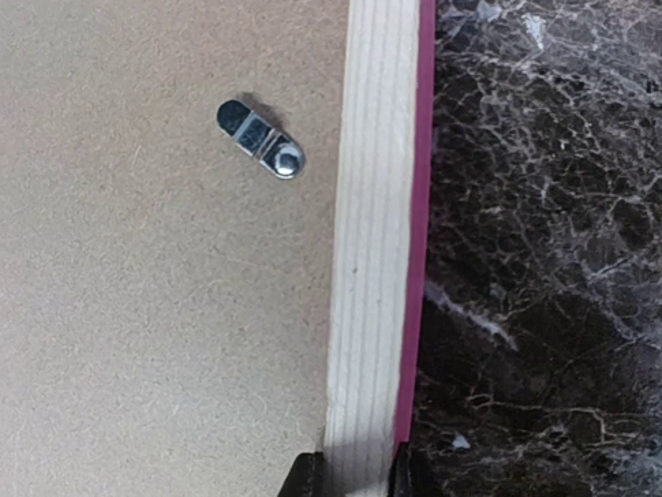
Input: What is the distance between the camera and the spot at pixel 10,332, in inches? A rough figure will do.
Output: 6 in.
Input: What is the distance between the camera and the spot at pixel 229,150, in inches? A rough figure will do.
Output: 4 in.
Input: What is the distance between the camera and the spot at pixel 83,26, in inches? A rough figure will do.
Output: 5 in.
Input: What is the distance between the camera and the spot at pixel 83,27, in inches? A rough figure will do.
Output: 5 in.
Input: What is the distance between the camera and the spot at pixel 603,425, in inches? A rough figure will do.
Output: 3 in.
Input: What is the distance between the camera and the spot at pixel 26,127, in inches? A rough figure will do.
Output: 5 in.
